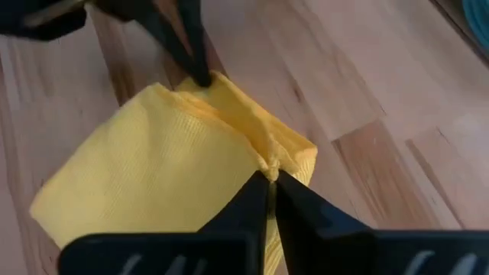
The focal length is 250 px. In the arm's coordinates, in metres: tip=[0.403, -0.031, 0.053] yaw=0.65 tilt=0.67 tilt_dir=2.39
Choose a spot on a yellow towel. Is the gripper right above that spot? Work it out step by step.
Yellow towel: pixel (163, 164)
Where the gripper would land: (276, 192)
Offset right in the picture: about -0.072 m
Offset up in the picture: about 0.017 m
Picture right, in the arm's axes = (cos(yaw), sin(yaw)) = (cos(0.65), sin(0.65)) = (0.796, 0.605)
Picture up, in the arm's axes = (-sin(yaw), cos(yaw)) = (-0.605, 0.796)
Move = offset right * picture right + offset up * picture up = -0.072 * (0.796, 0.605) + 0.017 * (-0.605, 0.796) = (-0.068, -0.030) m
Target = tip + move = (0.403, -0.031) + (-0.068, -0.030) = (0.335, -0.061) m
Distance to move = sqrt((-0.068)^2 + (-0.030)^2) = 0.074 m
Lined up (within 0.02 m)? 0.074 >= 0.02, so no
